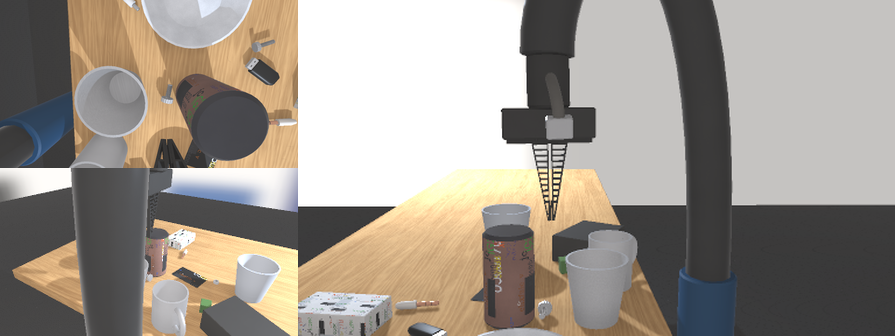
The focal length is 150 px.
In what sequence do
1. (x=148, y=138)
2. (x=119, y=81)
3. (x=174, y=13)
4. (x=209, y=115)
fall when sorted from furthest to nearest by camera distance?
(x=148, y=138), (x=119, y=81), (x=174, y=13), (x=209, y=115)

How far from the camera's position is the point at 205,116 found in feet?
0.419

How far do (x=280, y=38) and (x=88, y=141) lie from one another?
0.353 metres

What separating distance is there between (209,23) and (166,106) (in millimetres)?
143

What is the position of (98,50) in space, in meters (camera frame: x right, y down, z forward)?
(-0.081, -0.054, 0.243)

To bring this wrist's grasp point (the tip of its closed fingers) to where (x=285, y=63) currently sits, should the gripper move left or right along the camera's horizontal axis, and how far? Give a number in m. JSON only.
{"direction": "right", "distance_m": 0.196}

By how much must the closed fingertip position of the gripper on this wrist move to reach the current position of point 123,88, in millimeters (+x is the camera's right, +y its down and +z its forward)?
(-55, -40, 126)

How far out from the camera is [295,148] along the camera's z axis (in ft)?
0.845

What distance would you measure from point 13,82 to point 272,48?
1588 millimetres

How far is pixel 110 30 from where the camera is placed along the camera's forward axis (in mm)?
237

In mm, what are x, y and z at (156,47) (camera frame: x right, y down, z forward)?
(12, -57, 238)

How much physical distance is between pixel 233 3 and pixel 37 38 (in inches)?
52.36

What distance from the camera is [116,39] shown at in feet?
0.783

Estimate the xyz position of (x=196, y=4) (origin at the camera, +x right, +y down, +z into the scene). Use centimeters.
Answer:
(6.9, -11.5, 22.0)

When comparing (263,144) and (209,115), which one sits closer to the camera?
(209,115)

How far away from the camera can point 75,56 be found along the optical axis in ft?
0.810

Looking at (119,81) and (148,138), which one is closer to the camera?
(119,81)

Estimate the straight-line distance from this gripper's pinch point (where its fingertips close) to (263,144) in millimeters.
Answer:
233

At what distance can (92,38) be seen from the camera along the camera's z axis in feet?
0.788

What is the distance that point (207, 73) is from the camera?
0.793 feet

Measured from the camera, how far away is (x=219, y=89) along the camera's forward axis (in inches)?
5.24

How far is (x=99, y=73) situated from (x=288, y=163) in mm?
346

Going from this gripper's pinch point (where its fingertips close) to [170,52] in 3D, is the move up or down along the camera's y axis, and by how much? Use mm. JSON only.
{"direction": "up", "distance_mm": 97}

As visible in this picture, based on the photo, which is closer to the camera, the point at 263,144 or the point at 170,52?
the point at 170,52

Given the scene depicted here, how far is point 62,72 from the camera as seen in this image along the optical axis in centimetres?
116.5

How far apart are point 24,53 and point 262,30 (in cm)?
145.5

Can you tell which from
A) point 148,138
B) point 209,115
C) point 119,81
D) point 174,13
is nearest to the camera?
point 209,115
